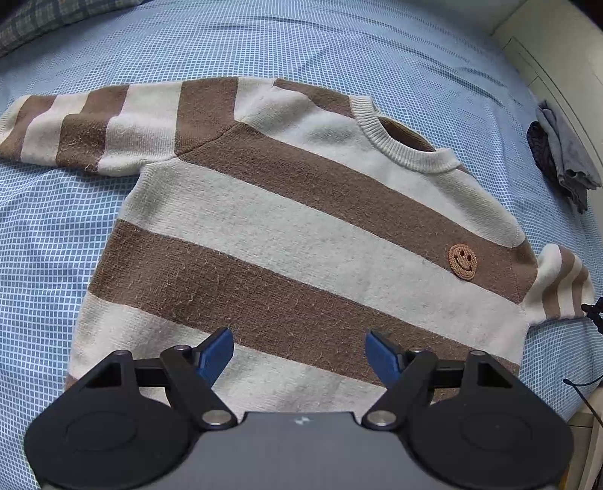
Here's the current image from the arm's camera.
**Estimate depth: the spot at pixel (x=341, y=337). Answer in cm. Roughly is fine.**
Approx. 24 centimetres

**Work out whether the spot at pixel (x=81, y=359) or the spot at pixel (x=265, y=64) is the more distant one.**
The spot at pixel (x=265, y=64)

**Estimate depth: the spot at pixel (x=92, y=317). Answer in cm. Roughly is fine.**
Approx. 19 centimetres

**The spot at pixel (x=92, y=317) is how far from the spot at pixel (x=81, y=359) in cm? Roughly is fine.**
Approx. 4 centimetres

